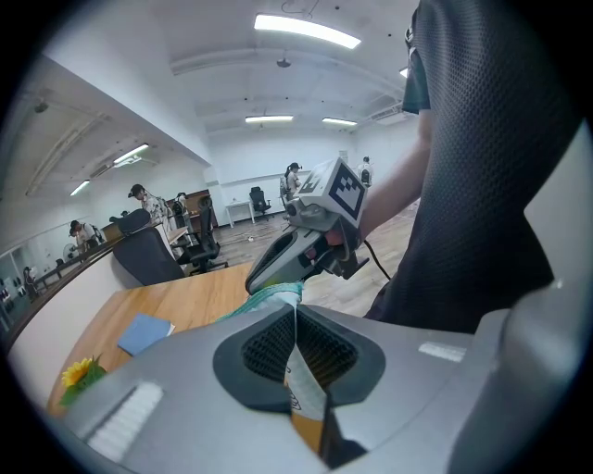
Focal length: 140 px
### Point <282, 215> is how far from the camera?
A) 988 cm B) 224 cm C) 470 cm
C

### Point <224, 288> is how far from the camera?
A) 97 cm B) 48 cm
B

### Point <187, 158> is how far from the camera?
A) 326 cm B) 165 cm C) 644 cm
A

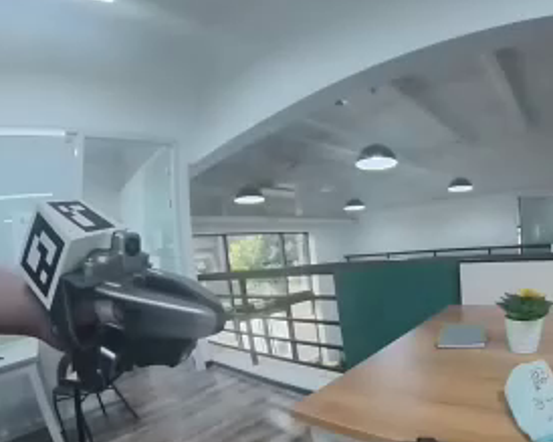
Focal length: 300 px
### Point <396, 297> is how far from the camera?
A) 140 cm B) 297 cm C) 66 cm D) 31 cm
A

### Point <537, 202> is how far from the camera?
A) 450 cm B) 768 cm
A

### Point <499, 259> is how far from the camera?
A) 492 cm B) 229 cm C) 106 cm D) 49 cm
C

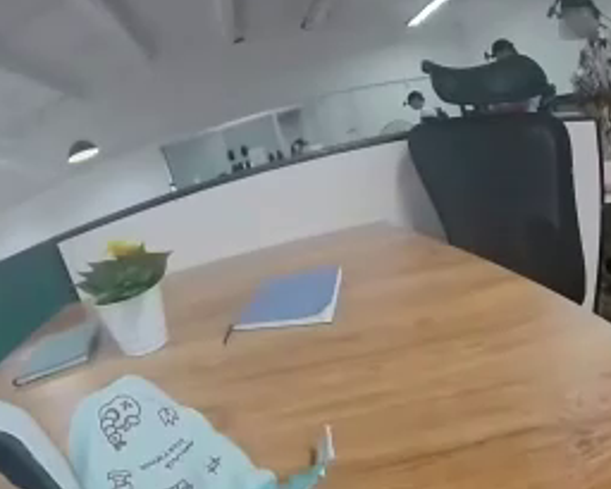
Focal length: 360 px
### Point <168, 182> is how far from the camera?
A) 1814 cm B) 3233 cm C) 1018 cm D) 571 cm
D

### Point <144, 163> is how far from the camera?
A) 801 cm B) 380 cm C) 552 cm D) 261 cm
C

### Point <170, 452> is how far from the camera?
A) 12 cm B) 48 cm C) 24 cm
C

